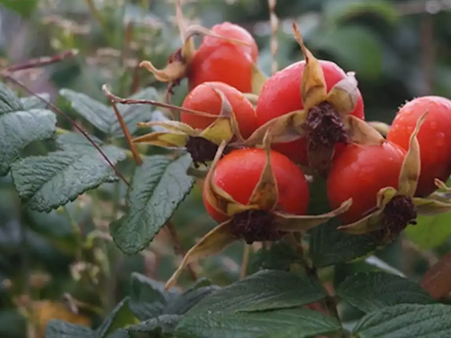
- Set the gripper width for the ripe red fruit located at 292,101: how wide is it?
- Approximately 23mm
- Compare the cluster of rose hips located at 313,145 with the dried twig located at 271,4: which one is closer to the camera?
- The cluster of rose hips
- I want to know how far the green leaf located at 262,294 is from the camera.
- Approximately 197mm
